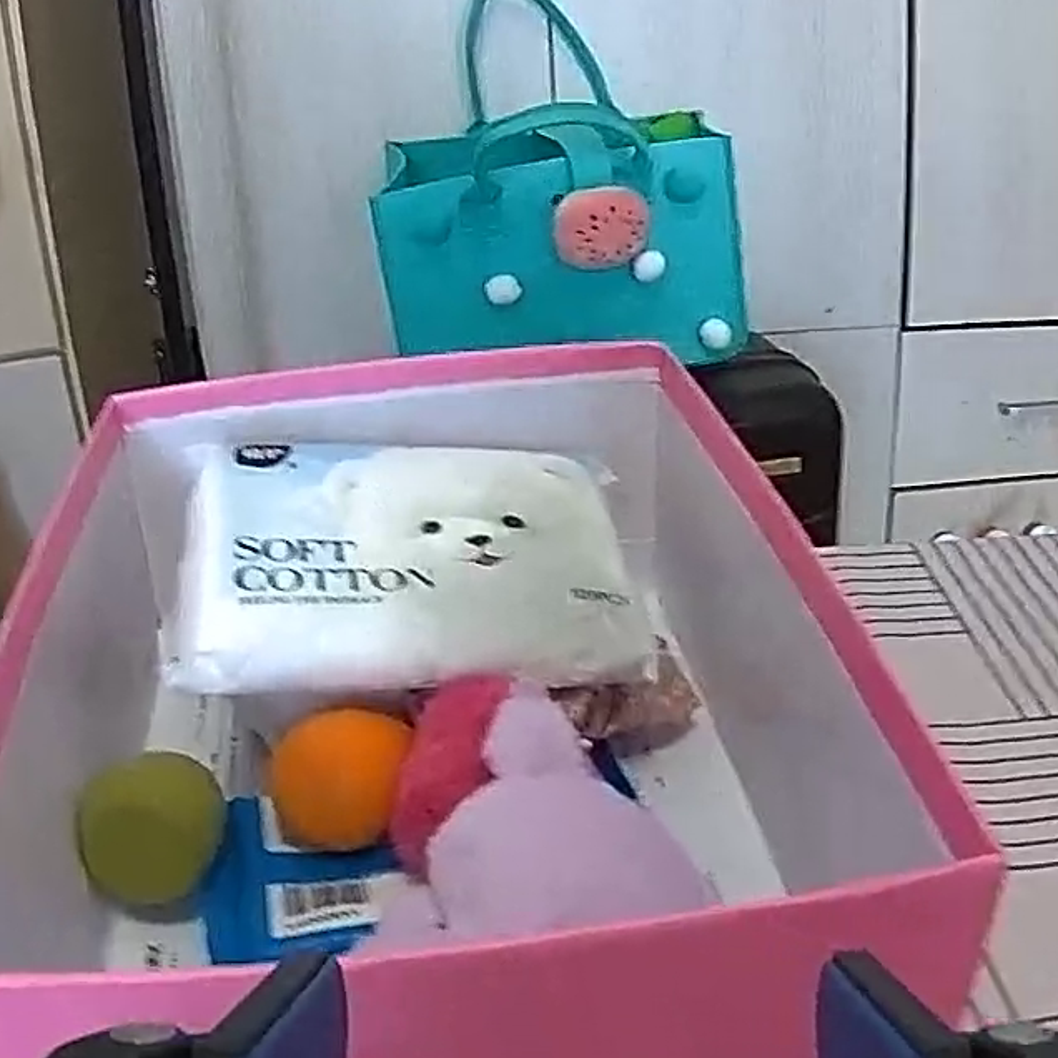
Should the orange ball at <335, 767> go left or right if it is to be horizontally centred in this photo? Right
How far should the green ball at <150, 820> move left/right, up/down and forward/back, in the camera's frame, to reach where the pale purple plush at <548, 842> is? Right by 0.109 metres, down by 0.000 metres, back by 0.032 metres
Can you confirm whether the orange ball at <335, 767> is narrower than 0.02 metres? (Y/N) N
